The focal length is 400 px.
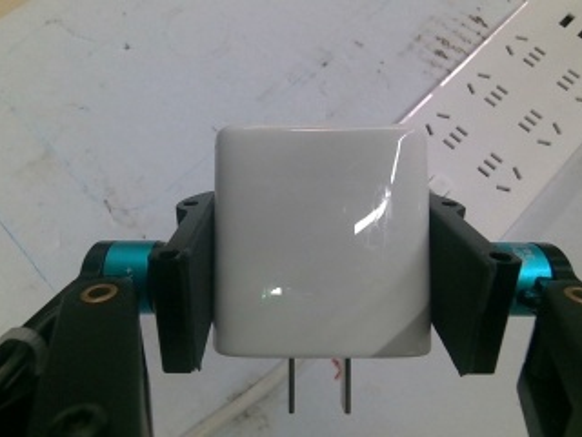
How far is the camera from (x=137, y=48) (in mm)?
292

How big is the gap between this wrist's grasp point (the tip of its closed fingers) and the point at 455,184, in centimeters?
14.5

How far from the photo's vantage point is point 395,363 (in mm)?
222

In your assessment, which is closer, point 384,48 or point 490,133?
point 490,133

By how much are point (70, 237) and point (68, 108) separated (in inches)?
3.83

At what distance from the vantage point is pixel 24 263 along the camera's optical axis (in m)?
0.238

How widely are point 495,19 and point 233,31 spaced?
0.657 ft

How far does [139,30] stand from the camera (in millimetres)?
298

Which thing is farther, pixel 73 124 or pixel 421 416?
pixel 73 124

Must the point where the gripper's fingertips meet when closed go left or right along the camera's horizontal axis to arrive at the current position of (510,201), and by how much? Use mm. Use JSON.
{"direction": "right", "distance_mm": 117}

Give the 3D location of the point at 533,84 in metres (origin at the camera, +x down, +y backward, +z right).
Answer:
(-0.084, -0.250, 0.152)

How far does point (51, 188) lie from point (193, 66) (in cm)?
13.0

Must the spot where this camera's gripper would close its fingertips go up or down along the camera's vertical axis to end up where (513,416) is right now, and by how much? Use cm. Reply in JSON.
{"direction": "down", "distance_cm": 9.9}

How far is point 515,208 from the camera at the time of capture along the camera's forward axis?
8.78 inches

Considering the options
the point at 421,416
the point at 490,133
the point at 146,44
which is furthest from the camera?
the point at 146,44

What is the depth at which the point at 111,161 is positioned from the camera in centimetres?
26.1

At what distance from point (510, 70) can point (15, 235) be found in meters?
0.332

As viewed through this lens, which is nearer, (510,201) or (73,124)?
(510,201)

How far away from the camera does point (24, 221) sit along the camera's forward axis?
9.73 inches

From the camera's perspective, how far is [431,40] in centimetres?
29.6

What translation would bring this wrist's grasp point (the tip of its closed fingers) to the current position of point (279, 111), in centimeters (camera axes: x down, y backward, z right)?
(-8.1, -16.1, -1.5)

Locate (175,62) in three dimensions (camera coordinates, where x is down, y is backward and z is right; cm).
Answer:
(-11.5, -28.8, -8.5)

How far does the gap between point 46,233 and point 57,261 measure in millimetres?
20

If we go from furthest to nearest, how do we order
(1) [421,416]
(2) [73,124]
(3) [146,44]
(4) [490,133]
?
(3) [146,44]
(2) [73,124]
(4) [490,133]
(1) [421,416]

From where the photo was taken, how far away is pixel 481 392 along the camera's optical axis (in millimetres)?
218

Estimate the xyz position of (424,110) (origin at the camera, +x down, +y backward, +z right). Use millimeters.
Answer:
(-66, -243, 81)
